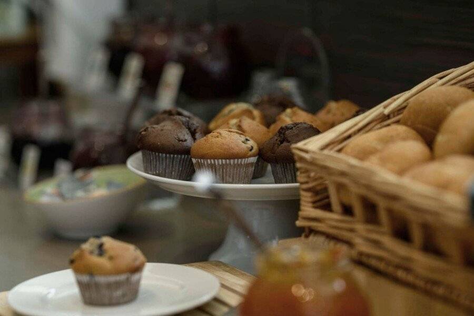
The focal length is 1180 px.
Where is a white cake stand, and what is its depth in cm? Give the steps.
Pixel: (250, 204)
Edge pixels: (127, 165), (300, 231)
Apparent span = √((300 - 127)² + (231 - 165)²) = 185 px
Physical span ≈ 21.6 cm
Depth = focal length · physical span / apparent span = 1180 · 21.6 / 185 = 137.8 cm
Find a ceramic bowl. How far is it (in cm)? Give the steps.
Pixel: (91, 207)
Edge pixels: (45, 214), (145, 192)
Apparent span = √((145 - 45)² + (214 - 192)²) = 102 px
Physical span ≈ 14.3 cm
Depth = focal length · physical span / apparent span = 1180 · 14.3 / 102 = 165.4 cm
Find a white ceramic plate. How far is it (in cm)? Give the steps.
Pixel: (228, 191)
Edge pixels: (127, 166), (299, 196)
Apparent span = √((299 - 127)² + (196 - 166)²) = 175 px
Physical span ≈ 18.6 cm
Depth = focal length · physical span / apparent span = 1180 · 18.6 / 175 = 125.4 cm
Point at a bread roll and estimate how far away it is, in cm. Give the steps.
Pixel: (378, 140)
Edge pixels: (341, 151), (415, 131)
Apparent span = √((415 - 341)² + (151 - 131)²) = 77 px
Physical span ≈ 7.2 cm
Depth = focal length · physical span / apparent span = 1180 · 7.2 / 77 = 110.3 cm
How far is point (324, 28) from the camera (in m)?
1.729
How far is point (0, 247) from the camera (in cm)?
165.5
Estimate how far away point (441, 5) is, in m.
1.486
